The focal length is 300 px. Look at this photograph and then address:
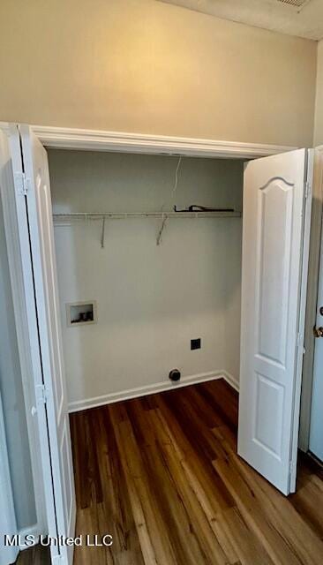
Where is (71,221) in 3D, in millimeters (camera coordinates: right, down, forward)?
(-722, -494, 2457)

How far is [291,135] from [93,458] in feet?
8.38

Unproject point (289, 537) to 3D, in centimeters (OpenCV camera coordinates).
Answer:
(68, 135, 162)

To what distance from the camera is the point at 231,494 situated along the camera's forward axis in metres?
1.88

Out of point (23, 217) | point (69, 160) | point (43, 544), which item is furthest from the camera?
point (69, 160)

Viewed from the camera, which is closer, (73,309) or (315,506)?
(315,506)

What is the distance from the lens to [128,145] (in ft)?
4.96

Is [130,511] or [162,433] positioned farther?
[162,433]

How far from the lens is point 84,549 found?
159 cm

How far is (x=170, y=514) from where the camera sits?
5.80 feet

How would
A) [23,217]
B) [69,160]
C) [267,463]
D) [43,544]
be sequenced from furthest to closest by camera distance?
[69,160], [267,463], [43,544], [23,217]

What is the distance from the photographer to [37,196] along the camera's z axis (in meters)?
1.11

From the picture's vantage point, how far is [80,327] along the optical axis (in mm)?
2650

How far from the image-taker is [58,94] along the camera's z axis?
53.1 inches

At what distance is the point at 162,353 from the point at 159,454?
0.94m

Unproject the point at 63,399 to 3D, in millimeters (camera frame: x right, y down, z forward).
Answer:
(-509, 610, 1591)

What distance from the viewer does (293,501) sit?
1.82 meters

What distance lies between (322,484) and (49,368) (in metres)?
1.91

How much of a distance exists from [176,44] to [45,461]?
6.52ft

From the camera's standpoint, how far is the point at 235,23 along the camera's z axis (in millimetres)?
1611

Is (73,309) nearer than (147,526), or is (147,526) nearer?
(147,526)

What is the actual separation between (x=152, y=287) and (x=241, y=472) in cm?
158

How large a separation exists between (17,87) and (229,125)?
3.50ft
